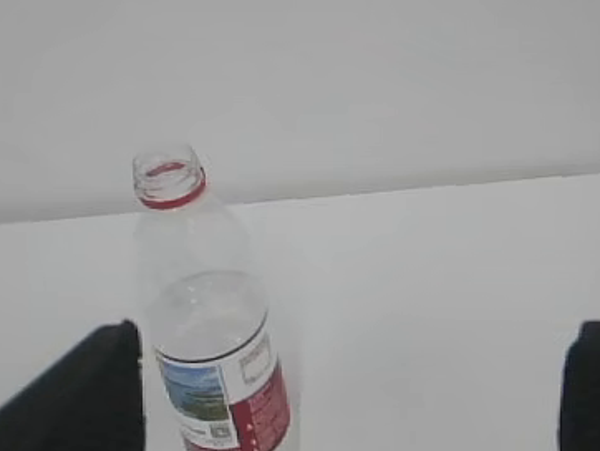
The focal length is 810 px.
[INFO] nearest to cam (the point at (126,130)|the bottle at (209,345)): bottle at (209,345)
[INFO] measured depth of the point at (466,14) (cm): 58.3
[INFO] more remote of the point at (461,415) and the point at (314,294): point at (314,294)
